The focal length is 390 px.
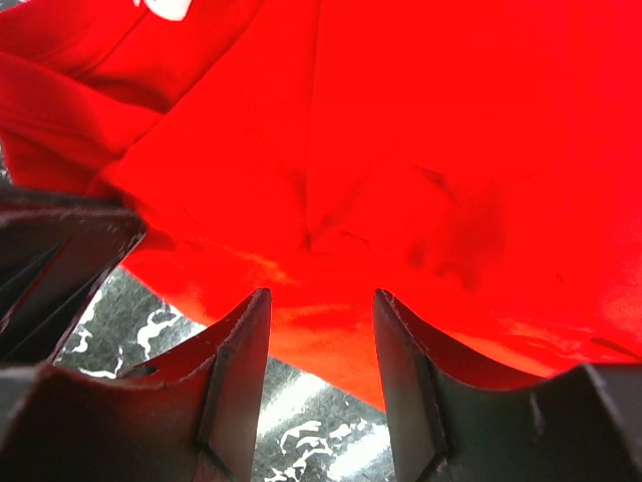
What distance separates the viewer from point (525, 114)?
0.132 m

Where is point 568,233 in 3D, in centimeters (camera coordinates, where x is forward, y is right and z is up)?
(15.1, 9.4, 0.5)

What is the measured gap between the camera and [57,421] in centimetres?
3.7

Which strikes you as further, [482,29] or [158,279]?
[158,279]

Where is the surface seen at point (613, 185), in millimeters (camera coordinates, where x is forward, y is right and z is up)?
(141, 104, 22)

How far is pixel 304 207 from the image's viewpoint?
150 mm

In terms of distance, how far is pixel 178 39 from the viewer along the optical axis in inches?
5.18

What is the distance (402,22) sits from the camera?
122 mm

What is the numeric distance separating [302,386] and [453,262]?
113 mm

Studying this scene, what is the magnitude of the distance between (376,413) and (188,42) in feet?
0.662

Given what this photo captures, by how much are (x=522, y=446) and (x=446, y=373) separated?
2.5cm

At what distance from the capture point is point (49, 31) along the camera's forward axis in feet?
0.437

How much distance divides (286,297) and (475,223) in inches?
3.30

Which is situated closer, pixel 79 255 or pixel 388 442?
pixel 79 255

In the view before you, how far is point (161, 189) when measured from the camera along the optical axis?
148mm

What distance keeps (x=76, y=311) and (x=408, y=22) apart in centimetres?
14.8

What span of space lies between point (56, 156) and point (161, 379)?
0.125m

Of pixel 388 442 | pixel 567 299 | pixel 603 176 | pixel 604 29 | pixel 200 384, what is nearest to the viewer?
pixel 200 384

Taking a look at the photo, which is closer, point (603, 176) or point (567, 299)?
point (603, 176)

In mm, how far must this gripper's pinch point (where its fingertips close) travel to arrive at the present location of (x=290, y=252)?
22

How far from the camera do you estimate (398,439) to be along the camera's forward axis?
9.8 centimetres

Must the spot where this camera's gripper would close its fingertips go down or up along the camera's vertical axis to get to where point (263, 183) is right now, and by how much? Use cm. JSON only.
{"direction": "up", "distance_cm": 4.2}

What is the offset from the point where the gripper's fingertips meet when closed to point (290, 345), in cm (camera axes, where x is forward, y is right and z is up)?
(3.6, -1.5, -2.8)

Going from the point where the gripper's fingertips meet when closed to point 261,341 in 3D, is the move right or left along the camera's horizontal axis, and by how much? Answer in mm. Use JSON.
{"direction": "left", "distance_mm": 19}

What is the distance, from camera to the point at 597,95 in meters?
0.127

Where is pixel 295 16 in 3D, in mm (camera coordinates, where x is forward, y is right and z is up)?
(123, -9, 72)

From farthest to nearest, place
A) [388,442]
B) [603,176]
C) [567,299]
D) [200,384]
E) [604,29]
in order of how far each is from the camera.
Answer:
[388,442] > [567,299] > [603,176] > [604,29] > [200,384]
